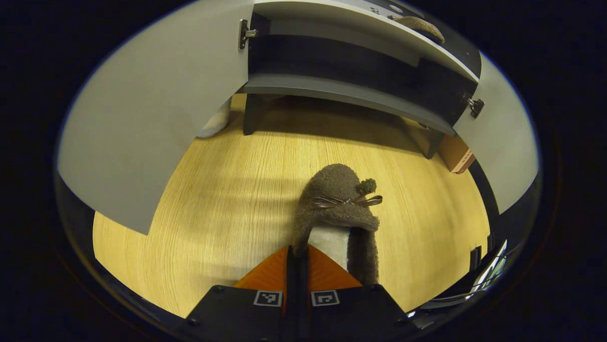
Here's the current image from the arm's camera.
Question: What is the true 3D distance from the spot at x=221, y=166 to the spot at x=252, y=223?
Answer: Straight line: 126 millimetres.

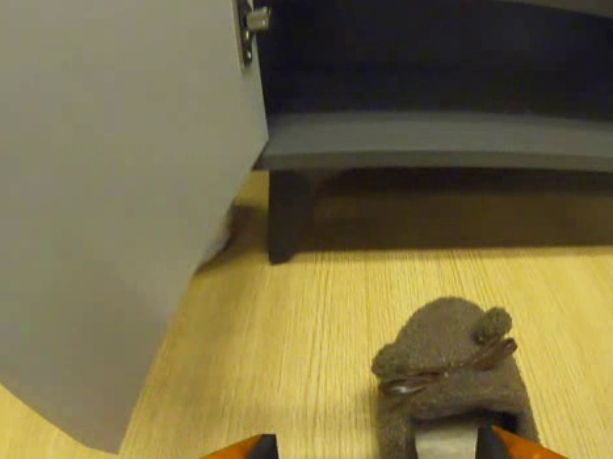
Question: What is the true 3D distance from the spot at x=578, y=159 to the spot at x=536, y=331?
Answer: Straight line: 161 millimetres.

